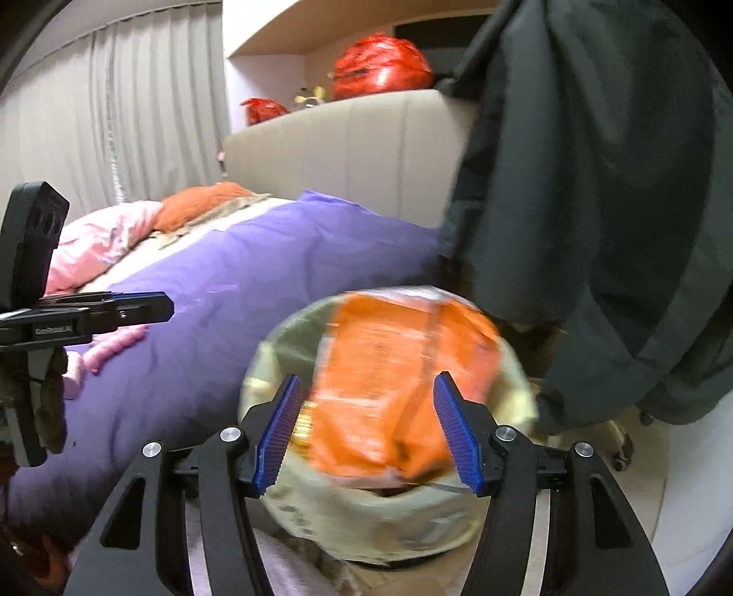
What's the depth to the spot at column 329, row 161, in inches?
30.5 inches
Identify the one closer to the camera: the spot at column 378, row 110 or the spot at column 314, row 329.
the spot at column 314, row 329
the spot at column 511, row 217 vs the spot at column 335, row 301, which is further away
the spot at column 511, row 217
